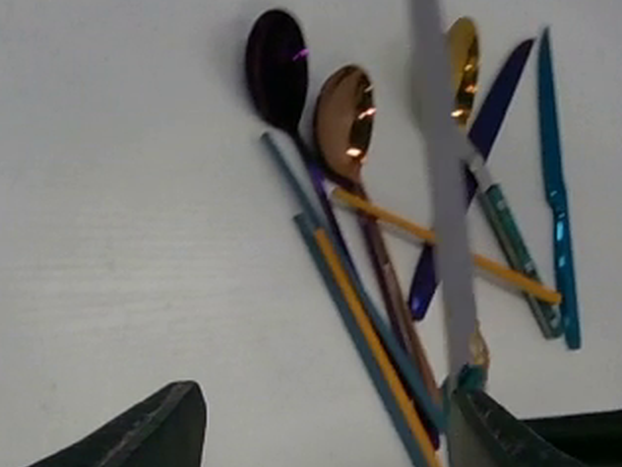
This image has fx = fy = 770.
Which is further into the scene, the teal table knife at x=552, y=184 or the copper spoon at x=347, y=115?
=> the teal table knife
Figure out whether the purple spoon at x=276, y=54 or the spot at pixel x=475, y=14 is nearer the camera.
=> the purple spoon at x=276, y=54
How much distance separates the camera from the spot at pixel x=400, y=18? In inches, please.
=> about 17.0 inches
Is the spot at pixel x=396, y=233 further back in the scene than the spot at pixel x=250, y=312? True or false?
=> true
I'd like the distance from the camera to the spot at pixel x=52, y=215. In inches, please.
=> about 11.9 inches
What is the distance between the camera and the spot at pixel x=274, y=367? In inches, please.
=> about 14.0 inches
distance from camera to the spot at pixel x=160, y=363? In inches, please.
=> about 12.7 inches
